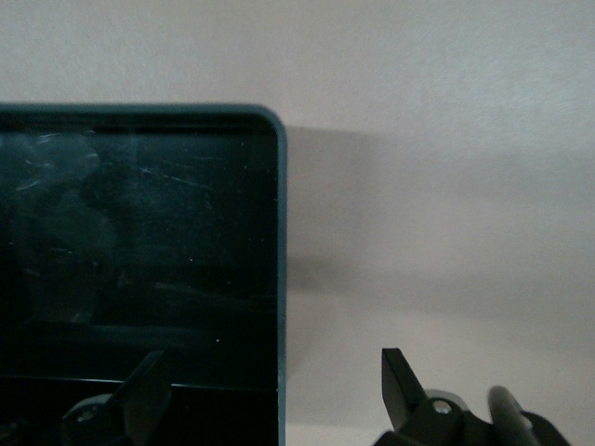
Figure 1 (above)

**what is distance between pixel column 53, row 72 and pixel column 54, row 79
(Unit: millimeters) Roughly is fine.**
5 millimeters

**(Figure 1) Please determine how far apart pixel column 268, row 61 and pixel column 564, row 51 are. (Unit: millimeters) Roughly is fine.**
186 millimeters

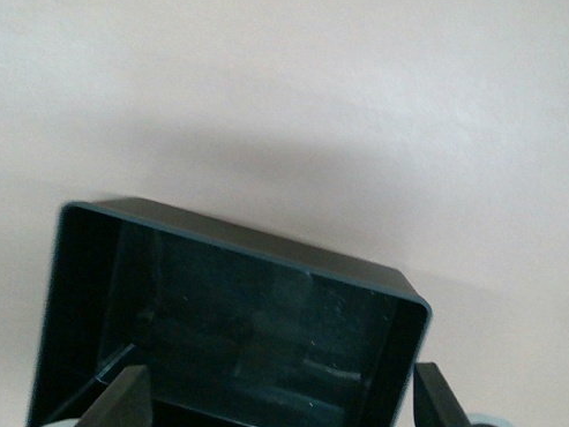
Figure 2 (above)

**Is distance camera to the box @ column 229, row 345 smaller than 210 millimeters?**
no

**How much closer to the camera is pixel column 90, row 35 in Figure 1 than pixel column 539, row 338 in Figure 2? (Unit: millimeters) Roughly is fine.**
209 millimeters

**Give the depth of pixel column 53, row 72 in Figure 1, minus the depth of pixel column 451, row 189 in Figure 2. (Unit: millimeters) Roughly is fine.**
-189 millimeters

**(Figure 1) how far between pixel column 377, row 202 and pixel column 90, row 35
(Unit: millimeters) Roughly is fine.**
222 millimeters

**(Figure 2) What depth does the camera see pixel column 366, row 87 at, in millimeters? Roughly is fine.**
426 millimeters

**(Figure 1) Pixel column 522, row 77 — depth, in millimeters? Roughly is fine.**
227 millimeters

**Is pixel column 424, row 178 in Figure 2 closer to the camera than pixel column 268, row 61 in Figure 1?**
no

